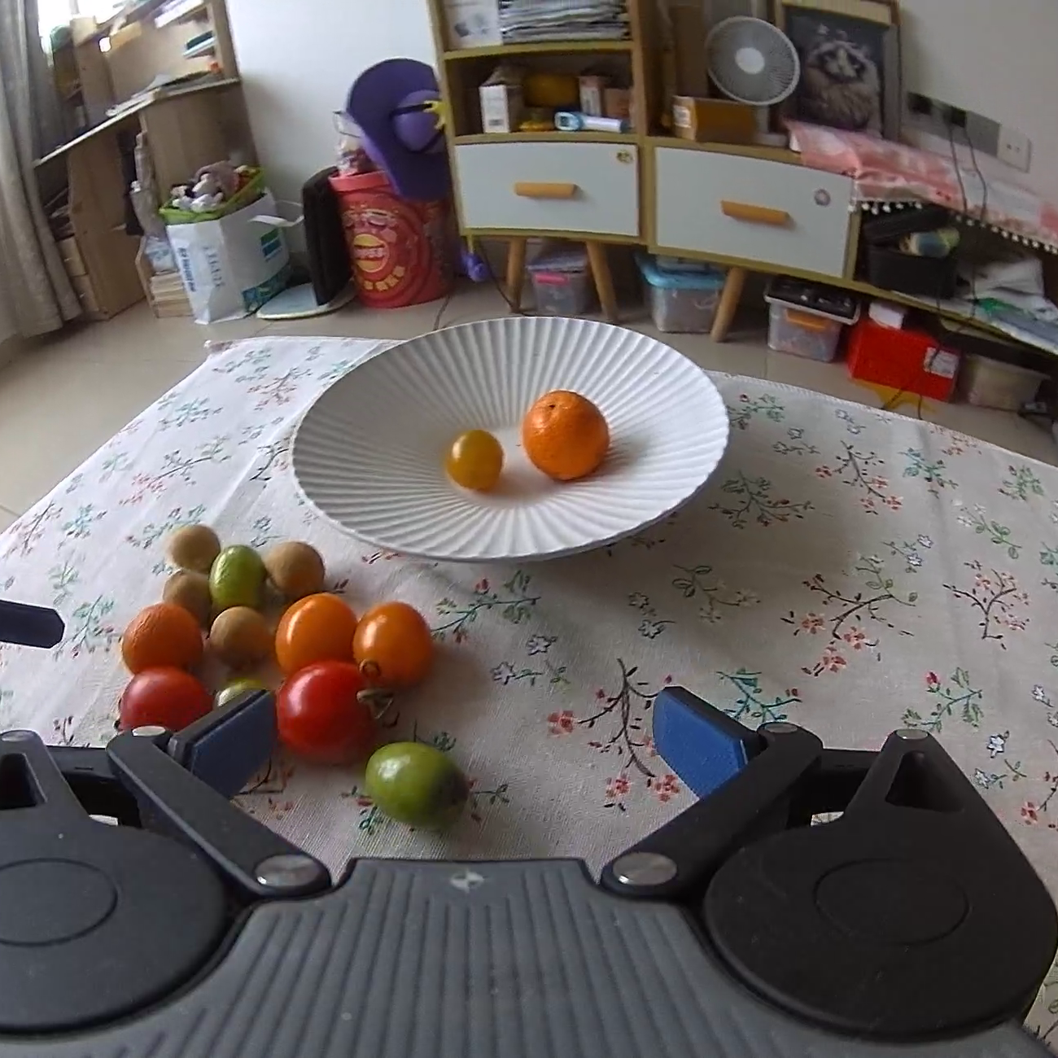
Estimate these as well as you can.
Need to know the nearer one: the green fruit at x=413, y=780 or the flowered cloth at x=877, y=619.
green fruit

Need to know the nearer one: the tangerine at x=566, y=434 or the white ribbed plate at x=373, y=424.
tangerine

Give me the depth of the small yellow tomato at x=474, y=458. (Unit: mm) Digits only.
280

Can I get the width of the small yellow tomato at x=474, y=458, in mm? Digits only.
27

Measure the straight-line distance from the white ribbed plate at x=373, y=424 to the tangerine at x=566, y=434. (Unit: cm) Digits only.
10.6

